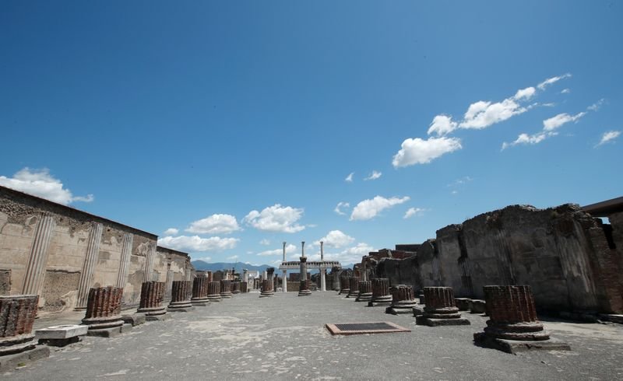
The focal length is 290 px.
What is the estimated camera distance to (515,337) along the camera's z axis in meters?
5.57

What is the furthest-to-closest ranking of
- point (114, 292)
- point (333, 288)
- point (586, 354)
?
point (333, 288), point (114, 292), point (586, 354)

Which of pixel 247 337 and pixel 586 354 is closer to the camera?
pixel 586 354

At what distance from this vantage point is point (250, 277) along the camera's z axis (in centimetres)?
5047

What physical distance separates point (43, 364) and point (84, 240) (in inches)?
390

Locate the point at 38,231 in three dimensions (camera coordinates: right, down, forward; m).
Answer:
(-10.17, 1.52, 10.81)

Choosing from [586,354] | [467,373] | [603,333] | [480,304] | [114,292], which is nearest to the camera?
[467,373]

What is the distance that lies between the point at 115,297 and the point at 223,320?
11.5 feet

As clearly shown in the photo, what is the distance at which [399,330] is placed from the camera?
7.37 metres

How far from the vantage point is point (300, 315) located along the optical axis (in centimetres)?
1136

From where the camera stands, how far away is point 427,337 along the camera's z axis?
21.8 ft

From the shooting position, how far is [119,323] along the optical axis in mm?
8117

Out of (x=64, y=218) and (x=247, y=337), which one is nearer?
(x=247, y=337)

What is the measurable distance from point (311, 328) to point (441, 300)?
153 inches

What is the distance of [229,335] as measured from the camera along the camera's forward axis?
7.44 m

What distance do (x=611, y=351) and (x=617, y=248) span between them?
21.0ft

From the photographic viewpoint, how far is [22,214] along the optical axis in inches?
408

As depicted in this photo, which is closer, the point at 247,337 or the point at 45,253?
the point at 247,337

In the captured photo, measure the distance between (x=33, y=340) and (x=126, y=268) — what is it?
11.8 metres

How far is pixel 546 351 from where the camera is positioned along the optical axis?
5266 millimetres

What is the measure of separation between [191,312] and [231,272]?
34796 millimetres

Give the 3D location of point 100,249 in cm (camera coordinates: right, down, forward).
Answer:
(-1034, 289, 1425)

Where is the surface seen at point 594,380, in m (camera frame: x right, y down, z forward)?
(3.69, 2.48, 3.78)
